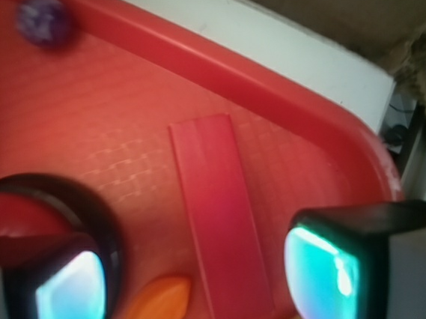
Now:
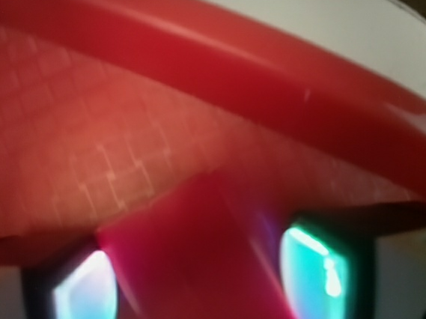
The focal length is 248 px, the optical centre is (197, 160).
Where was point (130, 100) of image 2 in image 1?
[164, 83]
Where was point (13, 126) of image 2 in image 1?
[97, 91]
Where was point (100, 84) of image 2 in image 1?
[148, 73]
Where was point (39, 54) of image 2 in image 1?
[114, 53]
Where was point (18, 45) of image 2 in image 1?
[101, 46]
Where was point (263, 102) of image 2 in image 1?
[231, 89]
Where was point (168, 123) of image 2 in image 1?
[182, 96]
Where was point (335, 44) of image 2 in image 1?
[276, 63]
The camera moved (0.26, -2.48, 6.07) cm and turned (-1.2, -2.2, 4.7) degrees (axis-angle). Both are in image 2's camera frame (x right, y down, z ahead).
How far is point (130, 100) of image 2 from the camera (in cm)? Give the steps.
Match in image 1: (164, 83)
Lens distortion: small
With the camera's turn undone = (164, 83) rotated by (1.2, 2.2, -4.7) degrees = (167, 80)
Disparity in x = 167 − 130 = 37 px
Pixels from centre = 167 − 197 = -30 px
Depth = (focal length × move right − pixels from centre × move ahead) / disparity = (248 × 0.26 − (-30) × 6.07) / 37 = (64.48 − (-182.1)) / 37 = 246.58 / 37 = 6.7 cm
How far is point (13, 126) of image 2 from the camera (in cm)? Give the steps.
Match in image 1: (97, 91)
Lens distortion: too large to triangulate
Estimated depth ≈ 6.8 cm
